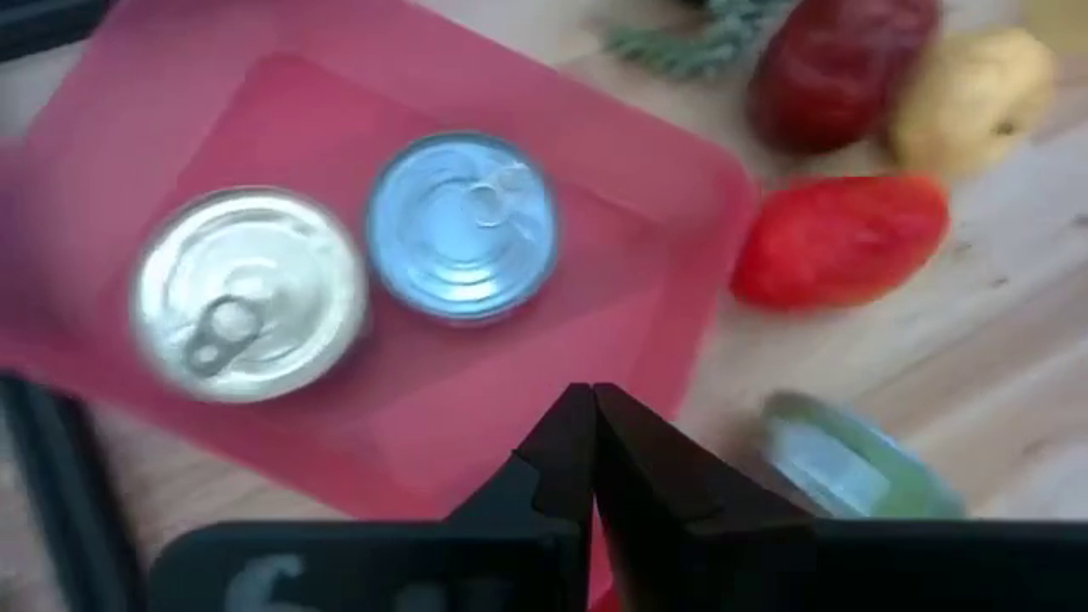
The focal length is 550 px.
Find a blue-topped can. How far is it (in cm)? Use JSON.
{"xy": [463, 225], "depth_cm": 24.2}
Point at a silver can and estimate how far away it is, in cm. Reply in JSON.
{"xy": [247, 294], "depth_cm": 21.1}
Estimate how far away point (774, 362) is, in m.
0.284
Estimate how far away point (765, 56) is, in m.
0.271
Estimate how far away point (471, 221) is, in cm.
24.2
